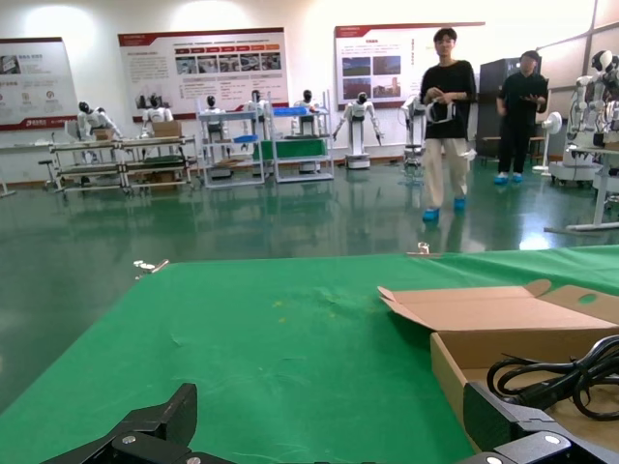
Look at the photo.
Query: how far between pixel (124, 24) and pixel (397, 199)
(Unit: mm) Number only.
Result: 4811
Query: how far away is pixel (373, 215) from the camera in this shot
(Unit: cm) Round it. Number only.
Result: 374
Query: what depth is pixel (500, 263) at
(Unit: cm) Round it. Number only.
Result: 77
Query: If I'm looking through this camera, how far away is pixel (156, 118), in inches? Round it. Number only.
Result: 213
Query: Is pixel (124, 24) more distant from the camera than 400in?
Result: no
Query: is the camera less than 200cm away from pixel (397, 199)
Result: no
